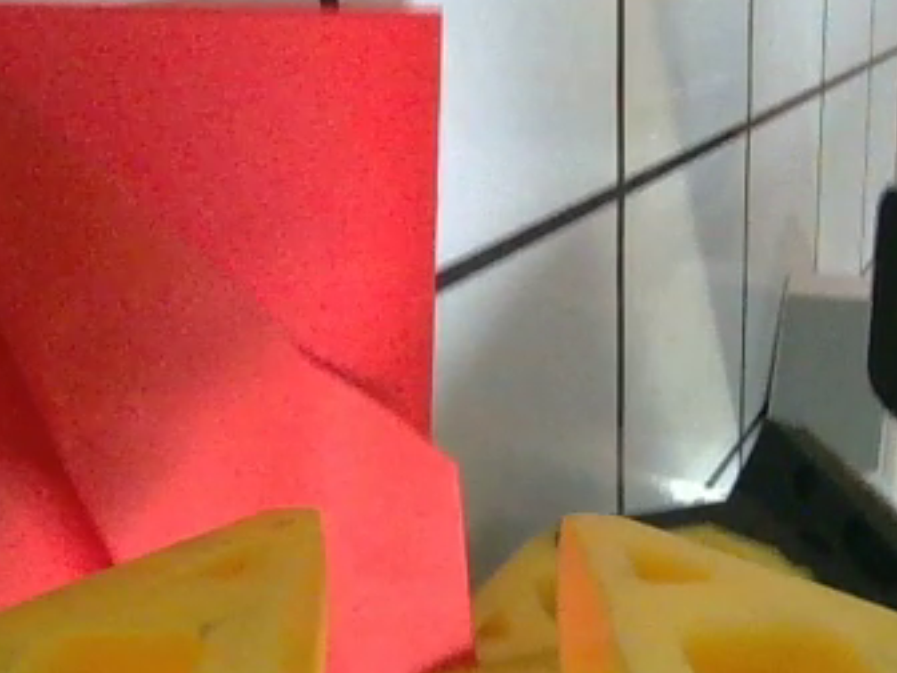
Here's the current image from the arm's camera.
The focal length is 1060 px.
Q1. The red paper at [110, 166] within 0.11 metres of the fingers' ends?
(A) Yes
(B) No
A1. (A)

